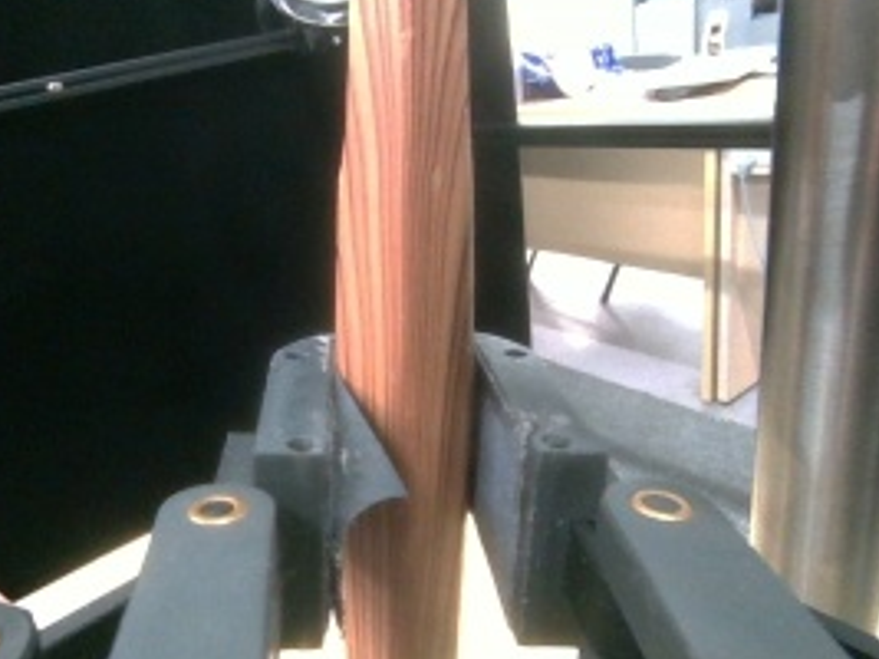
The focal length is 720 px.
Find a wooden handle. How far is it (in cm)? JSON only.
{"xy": [403, 281], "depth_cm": 8.5}
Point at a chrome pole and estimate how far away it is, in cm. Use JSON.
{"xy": [854, 281], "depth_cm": 8.5}
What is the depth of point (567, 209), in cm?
169.0
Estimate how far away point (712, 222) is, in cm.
141.8
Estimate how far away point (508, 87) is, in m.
1.251
